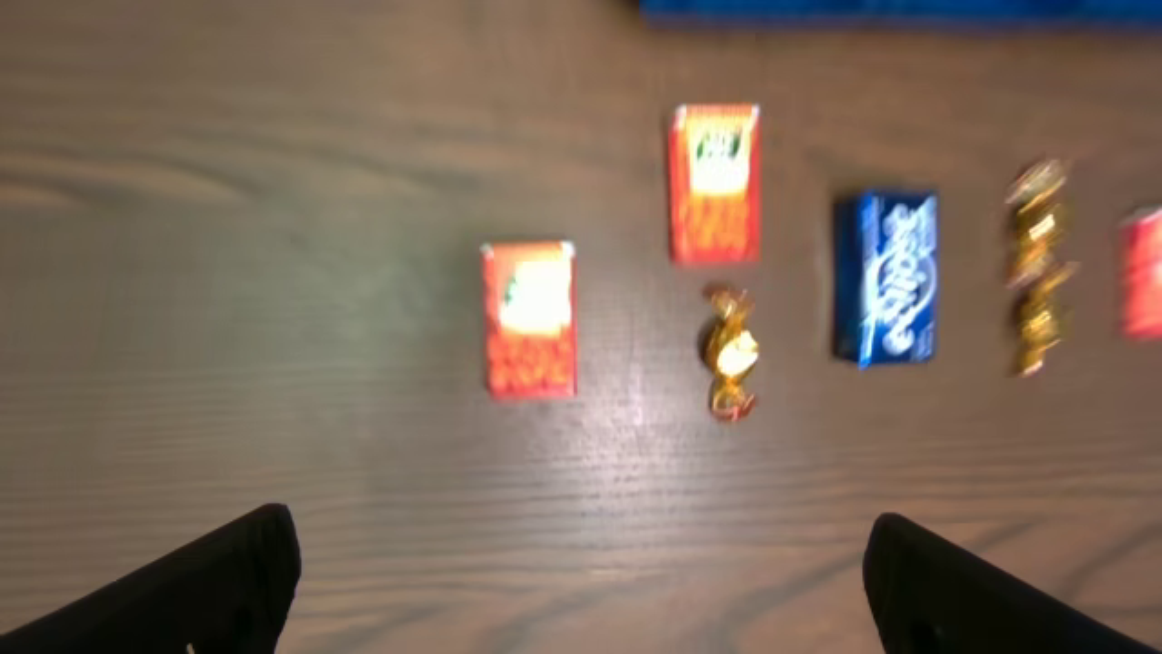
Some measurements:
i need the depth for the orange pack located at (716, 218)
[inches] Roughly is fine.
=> 10 in
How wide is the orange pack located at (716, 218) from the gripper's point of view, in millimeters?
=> 42 mm
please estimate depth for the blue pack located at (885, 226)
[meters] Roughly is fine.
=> 0.26 m
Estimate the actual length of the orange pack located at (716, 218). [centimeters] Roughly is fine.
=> 7 cm
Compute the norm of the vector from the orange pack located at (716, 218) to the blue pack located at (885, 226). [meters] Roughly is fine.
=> 0.07 m
